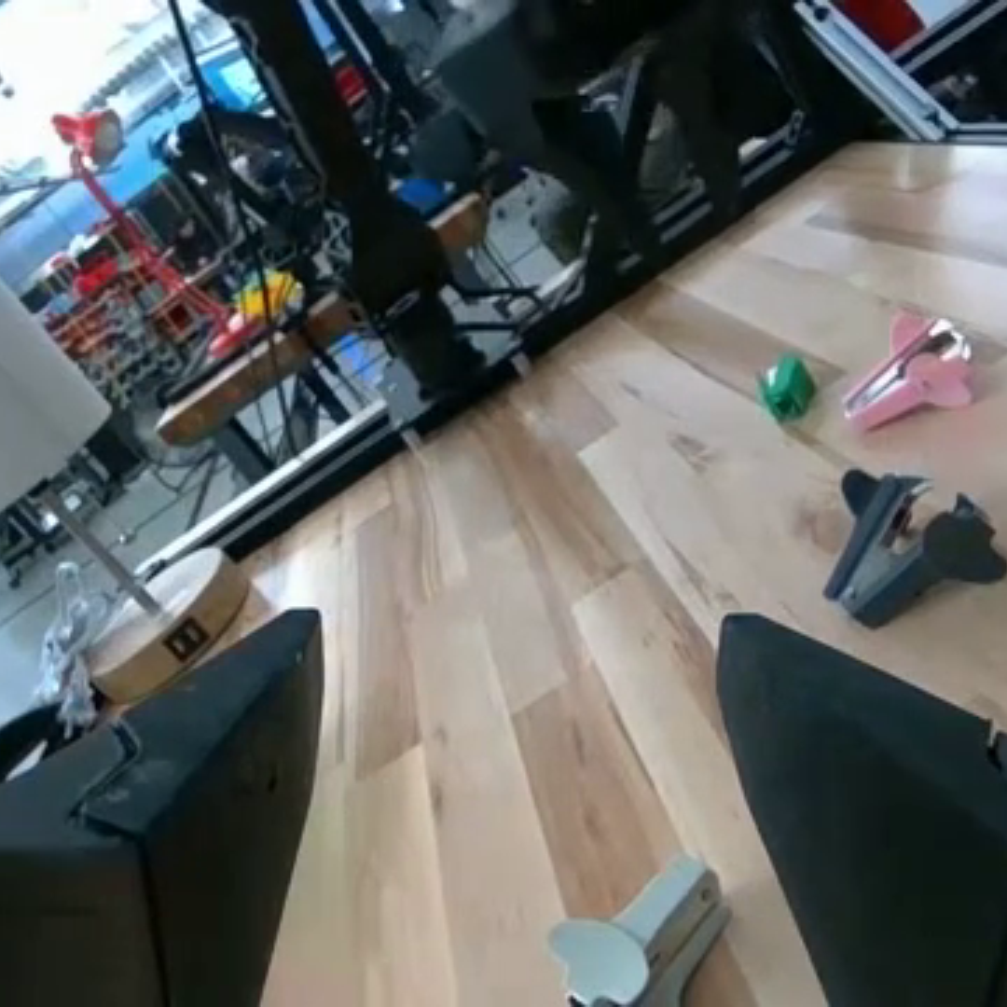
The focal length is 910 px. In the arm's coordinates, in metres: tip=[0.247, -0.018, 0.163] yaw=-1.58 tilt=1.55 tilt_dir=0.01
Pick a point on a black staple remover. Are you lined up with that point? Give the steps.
Black staple remover: pixel (902, 538)
Spot straight below the gripper: below the picture
Error right in the picture: about 0.087 m
Error up in the picture: about 0.206 m
Picture right, in the arm's axes = (cos(yaw), sin(yaw)) = (cos(-1.58), sin(-1.58)) = (-0.009, -1.000)
Picture up, in the arm's axes = (-sin(yaw), cos(yaw)) = (1.000, -0.009)
Move = error right * picture right + error up * picture up = 0.087 * (-0.009, -1.000) + 0.206 * (1.000, -0.009) = (0.205, -0.089) m
Target = tip + move = (0.247, -0.018) + (0.205, -0.089) = (0.452, -0.107) m
Length of the move = sqrt(0.205^2 + (-0.089)^2) = 0.223 m
Lined up (within 0.02 m)? 0.223 >= 0.02, so no
